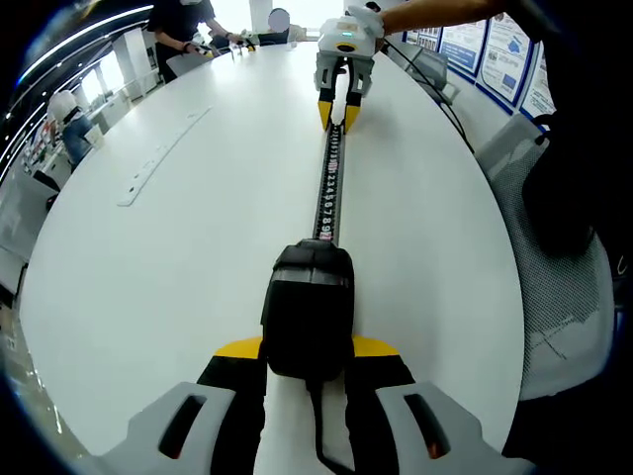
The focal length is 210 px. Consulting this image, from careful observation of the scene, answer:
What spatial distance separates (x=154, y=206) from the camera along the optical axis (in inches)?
8.73

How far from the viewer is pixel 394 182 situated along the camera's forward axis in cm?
24.0

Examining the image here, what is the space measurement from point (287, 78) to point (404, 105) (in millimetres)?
328

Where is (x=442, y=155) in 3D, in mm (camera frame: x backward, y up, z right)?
(-281, 146, 218)

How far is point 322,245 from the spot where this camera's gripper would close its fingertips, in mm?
57

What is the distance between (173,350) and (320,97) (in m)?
0.370

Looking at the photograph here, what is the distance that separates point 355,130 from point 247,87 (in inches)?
14.04

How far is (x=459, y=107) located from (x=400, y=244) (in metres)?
2.969

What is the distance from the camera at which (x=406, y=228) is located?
0.207m

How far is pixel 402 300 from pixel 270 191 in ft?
0.584

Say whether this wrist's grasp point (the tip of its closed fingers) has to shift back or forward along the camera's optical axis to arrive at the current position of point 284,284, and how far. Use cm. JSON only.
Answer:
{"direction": "back", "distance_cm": 2.3}

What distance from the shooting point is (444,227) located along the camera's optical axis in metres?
0.209

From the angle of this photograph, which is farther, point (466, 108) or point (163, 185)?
point (466, 108)

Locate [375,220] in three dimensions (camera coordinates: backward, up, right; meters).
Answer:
(-0.211, 0.024, 0.065)

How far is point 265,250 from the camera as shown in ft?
0.629

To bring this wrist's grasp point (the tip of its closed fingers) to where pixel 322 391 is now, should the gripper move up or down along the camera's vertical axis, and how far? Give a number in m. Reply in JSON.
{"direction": "down", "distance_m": 0.056}

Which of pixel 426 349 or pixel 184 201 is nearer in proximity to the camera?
pixel 426 349

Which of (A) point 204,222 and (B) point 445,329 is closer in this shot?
(B) point 445,329

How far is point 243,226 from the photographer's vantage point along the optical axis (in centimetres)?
20.5

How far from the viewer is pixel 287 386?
0.439 ft

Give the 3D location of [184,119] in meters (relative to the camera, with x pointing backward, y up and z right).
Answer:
(-0.351, 0.284, -0.295)

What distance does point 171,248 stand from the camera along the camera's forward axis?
191 mm

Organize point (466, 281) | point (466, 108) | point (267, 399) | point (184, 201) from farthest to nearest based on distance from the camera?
point (466, 108)
point (184, 201)
point (466, 281)
point (267, 399)

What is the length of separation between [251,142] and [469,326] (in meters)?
0.366

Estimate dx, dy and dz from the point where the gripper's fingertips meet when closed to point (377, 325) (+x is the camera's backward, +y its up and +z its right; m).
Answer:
(-0.043, -0.010, 0.050)

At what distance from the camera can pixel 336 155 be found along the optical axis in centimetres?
24.8

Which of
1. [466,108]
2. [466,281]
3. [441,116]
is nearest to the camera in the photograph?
[466,281]
